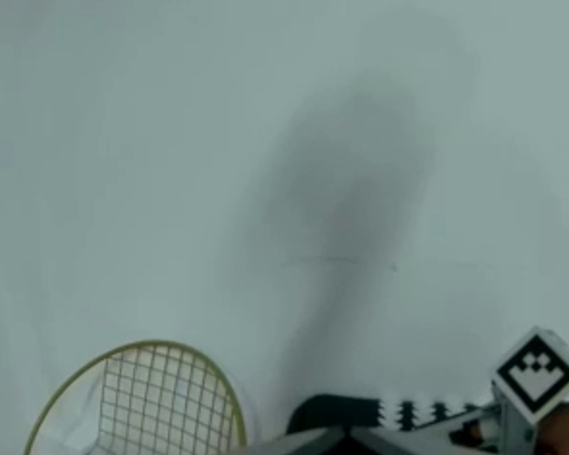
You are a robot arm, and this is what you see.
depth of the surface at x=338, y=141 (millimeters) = 550
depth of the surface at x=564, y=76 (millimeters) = 442
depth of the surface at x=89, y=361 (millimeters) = 647
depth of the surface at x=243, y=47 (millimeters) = 597
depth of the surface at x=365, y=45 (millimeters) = 545
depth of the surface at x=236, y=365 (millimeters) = 575
